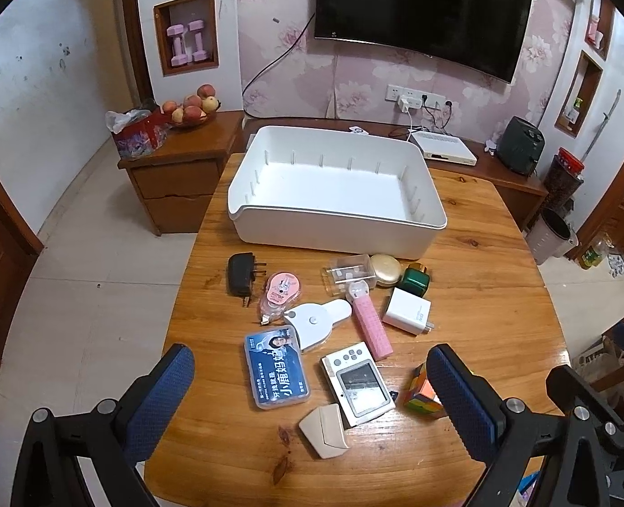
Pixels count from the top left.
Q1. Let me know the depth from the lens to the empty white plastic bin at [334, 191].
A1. It's roughly 19.6 inches from the lens.

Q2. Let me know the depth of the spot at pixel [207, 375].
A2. It's roughly 11.2 inches from the lens.

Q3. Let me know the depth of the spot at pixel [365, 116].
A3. It's roughly 51.3 inches from the lens.

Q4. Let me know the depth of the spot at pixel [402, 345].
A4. It's roughly 12.7 inches from the lens.

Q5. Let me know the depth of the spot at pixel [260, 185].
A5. It's roughly 19.3 inches from the lens.

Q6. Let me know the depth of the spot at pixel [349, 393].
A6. It's roughly 10.3 inches from the lens.

